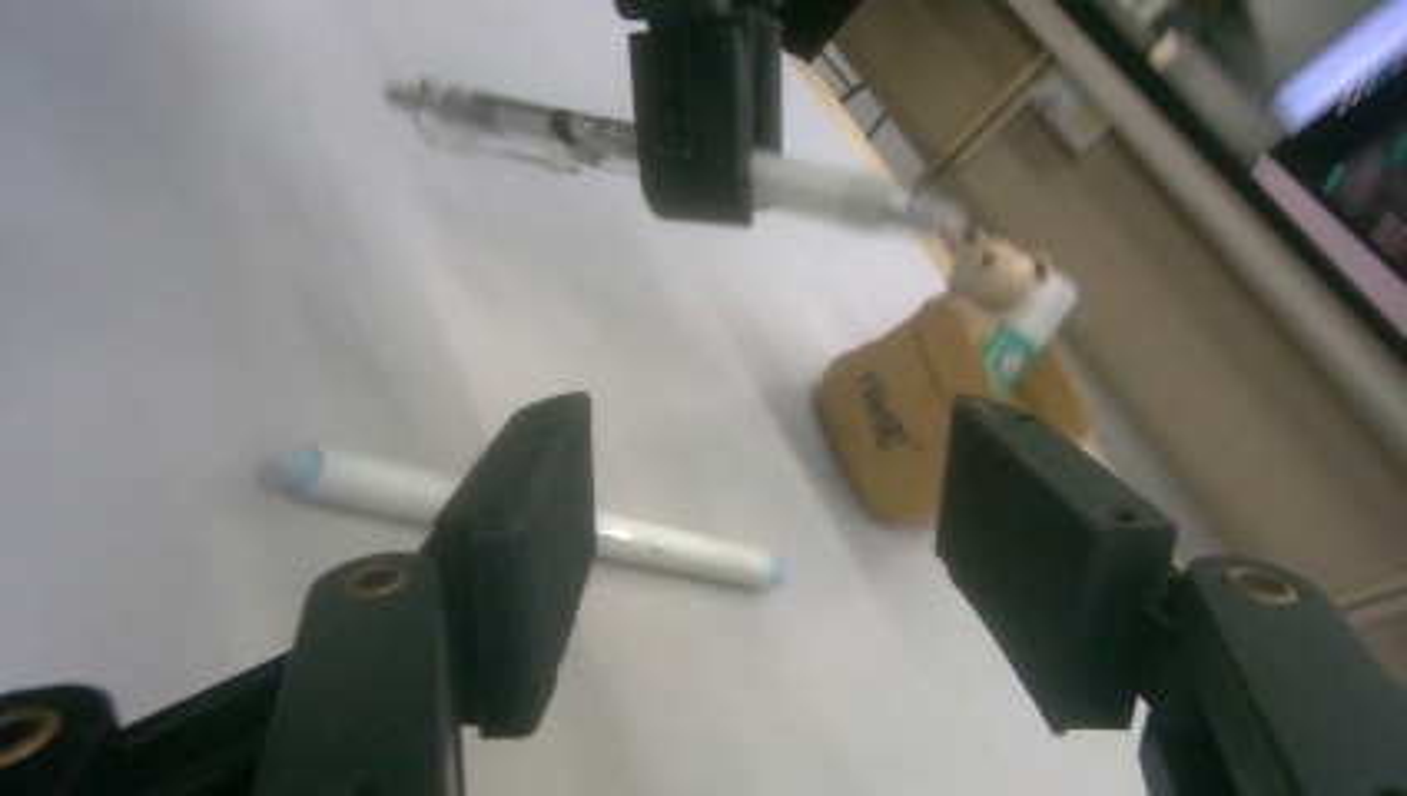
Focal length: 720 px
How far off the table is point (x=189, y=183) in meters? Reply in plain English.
Its height is 0.000 m.

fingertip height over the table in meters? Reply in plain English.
The drop is 0.104 m.

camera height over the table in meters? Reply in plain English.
It's 0.173 m up.

